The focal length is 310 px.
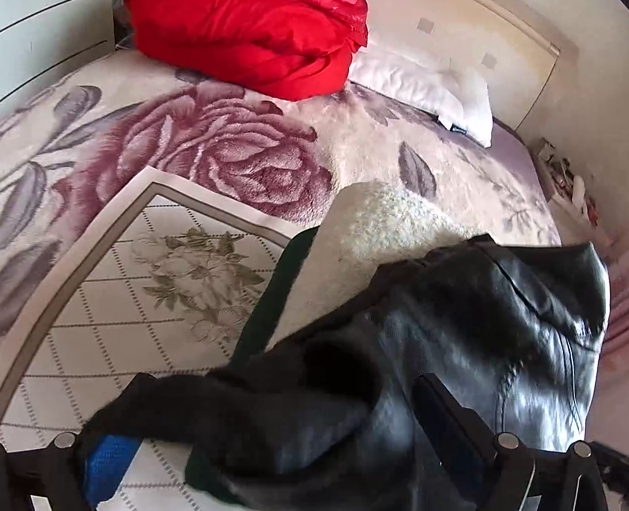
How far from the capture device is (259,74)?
1.760ft

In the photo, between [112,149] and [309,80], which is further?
[309,80]

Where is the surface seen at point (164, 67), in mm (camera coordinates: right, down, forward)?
(-328, -452, 563)

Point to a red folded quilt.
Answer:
(252,16)

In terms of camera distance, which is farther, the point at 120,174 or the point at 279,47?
the point at 279,47

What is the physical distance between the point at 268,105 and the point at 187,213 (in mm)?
310

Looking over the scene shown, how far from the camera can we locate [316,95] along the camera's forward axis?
2.039 ft

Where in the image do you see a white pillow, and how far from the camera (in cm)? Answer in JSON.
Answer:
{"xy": [427, 86], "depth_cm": 81.1}

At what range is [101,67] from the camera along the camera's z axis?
1.724 ft

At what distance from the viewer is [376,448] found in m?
0.102

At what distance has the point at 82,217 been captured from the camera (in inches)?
12.32

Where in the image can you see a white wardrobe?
[12, 36]

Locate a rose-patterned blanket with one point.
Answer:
(207, 146)

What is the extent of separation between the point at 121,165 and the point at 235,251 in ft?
0.757

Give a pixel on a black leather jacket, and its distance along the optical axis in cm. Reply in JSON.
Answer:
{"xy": [457, 346], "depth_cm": 16.2}

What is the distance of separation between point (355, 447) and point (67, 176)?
48.7 centimetres

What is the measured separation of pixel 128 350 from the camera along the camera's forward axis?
25.1 centimetres

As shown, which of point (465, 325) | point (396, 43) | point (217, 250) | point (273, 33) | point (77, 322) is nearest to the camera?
point (465, 325)

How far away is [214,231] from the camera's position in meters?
0.359

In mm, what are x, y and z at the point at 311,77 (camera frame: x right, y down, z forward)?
(4, -373, 573)

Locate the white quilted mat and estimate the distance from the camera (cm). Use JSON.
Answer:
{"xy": [122, 306], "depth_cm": 27.3}

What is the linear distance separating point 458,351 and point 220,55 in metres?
0.629

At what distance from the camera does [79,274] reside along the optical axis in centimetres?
27.3
